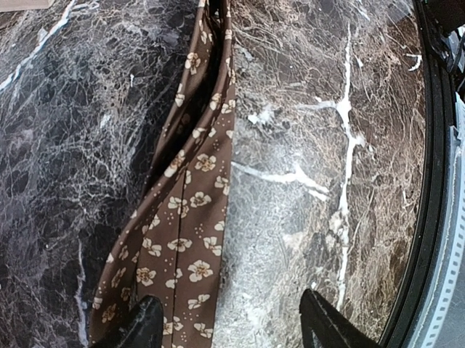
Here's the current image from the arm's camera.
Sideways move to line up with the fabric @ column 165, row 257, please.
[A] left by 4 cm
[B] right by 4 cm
[A]

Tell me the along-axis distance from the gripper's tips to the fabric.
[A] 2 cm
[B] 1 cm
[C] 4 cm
[C]

